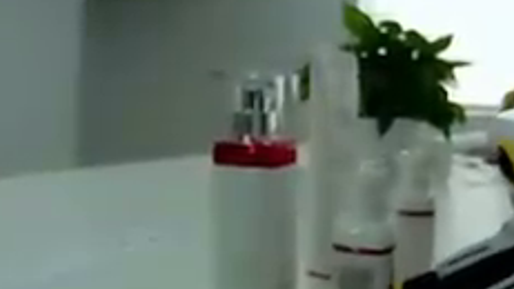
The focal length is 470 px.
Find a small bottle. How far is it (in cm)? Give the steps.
Location: (252, 176)
Edge pixels: (212, 227), (294, 227)
Apparent span = 294 - 212 = 82 px
True span ≈ 4.3 cm
Depth = focal length × true span / apparent span = 470 × 4.3 / 82 = 24.6 cm
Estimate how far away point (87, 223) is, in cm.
55.0
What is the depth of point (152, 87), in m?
3.219
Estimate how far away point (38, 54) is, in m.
2.432
